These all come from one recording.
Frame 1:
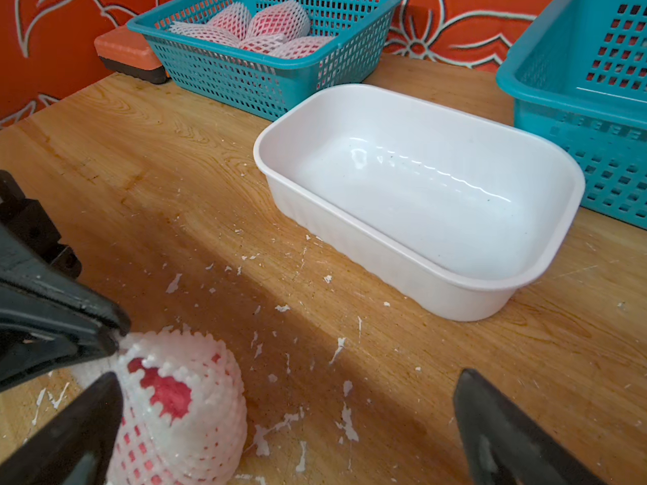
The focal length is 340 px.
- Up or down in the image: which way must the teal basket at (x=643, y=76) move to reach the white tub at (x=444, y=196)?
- Down.
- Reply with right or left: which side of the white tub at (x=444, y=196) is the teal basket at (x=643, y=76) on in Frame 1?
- Right.
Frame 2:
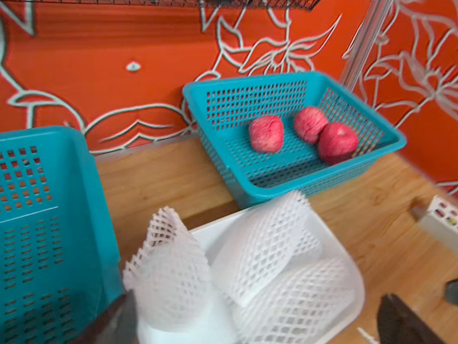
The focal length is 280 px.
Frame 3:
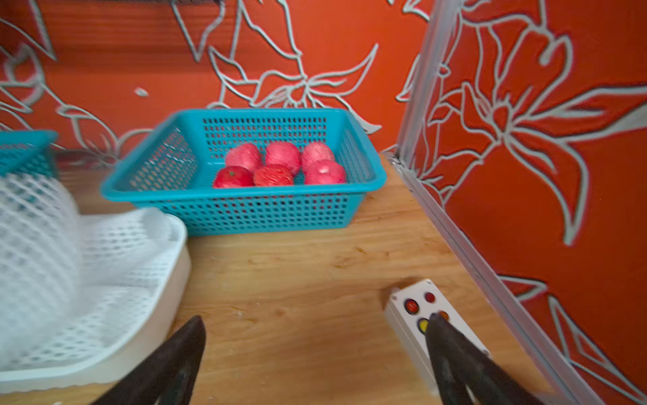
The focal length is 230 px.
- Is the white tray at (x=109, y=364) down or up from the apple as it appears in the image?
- Down.
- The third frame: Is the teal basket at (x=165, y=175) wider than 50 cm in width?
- No.
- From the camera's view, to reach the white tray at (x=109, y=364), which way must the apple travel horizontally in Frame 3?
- Left.
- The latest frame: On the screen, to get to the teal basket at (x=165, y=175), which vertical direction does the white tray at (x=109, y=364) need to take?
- Up.
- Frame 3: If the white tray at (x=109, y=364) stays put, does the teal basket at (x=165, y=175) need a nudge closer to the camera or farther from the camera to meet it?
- Closer.
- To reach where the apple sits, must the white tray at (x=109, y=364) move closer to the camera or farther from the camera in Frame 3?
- Farther.
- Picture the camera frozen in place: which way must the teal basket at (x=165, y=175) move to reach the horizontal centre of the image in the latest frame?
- Right.
